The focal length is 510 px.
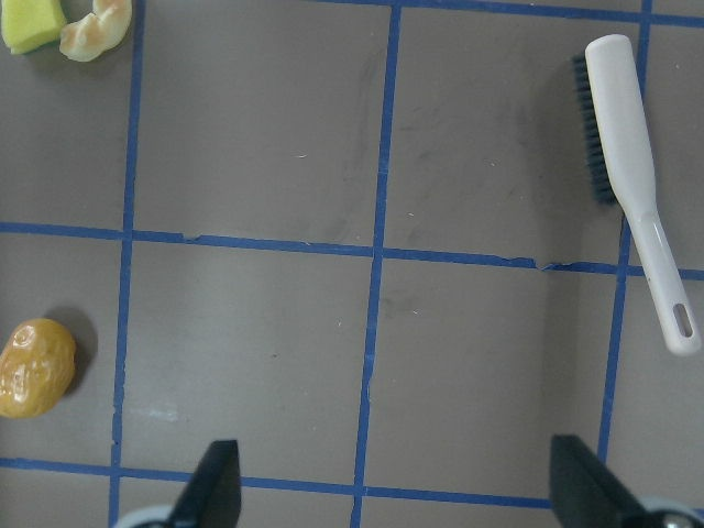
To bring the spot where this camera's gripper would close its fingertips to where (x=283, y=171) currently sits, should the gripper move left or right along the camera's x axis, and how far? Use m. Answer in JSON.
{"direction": "left", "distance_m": 0.080}

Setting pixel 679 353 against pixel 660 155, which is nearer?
pixel 679 353

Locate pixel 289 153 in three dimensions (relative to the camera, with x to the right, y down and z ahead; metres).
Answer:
(-0.061, -0.108, 0.491)

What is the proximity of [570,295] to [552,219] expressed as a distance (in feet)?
0.248

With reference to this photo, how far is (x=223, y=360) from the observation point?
50.4 cm

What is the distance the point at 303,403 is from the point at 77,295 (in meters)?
0.247

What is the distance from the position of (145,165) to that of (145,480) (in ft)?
1.030

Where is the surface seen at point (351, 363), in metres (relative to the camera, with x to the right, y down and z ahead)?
(-0.002, 0.096, 0.502)

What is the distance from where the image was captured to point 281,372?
0.504 metres

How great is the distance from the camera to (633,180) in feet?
1.438

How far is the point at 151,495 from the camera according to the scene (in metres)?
0.514

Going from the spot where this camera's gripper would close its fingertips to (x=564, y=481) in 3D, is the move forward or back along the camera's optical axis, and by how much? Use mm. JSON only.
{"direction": "back", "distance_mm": 25}

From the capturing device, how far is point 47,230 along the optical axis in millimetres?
499

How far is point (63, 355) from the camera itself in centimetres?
47.6

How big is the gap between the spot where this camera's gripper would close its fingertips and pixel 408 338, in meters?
0.342

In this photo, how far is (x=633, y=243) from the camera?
49.1cm

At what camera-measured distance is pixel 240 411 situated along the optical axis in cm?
50.7

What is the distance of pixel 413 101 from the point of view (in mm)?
486

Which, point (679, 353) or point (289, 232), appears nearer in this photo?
point (679, 353)

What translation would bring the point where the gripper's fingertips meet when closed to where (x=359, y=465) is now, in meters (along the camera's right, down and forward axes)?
(-0.006, 0.142, 0.348)

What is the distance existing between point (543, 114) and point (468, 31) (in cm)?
10.7

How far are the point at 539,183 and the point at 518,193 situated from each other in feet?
0.072

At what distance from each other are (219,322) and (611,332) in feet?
1.255

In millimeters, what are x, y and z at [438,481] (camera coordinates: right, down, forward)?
(85, 215, 508)

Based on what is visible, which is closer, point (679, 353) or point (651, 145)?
point (679, 353)
